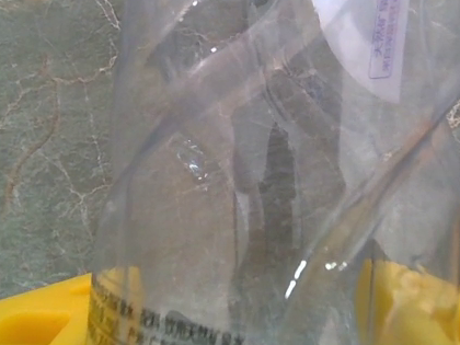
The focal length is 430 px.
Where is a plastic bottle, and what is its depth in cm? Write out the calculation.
Location: (318, 126)
Endpoints: (115, 111), (450, 136)
Apparent size = sqrt((450 - 115)^2 + (136 - 111)^2) = 336 px
Actual size ≈ 10.2 cm
Depth = focal length * actual size / apparent size = 430 * 10.2 / 336 = 13.1 cm
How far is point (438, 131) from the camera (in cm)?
13.3
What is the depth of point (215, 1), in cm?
12.7
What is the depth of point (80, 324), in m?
0.065
